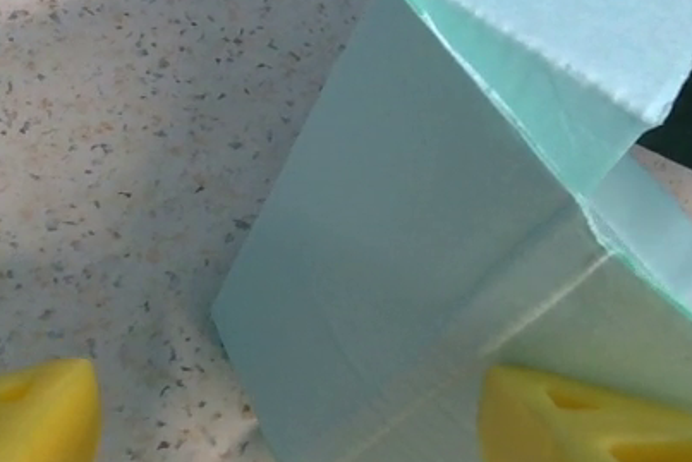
(1) how far r the fingers from the pale blue-green paper box at column 461, row 220
Roughly is fine.
Solution: 34mm
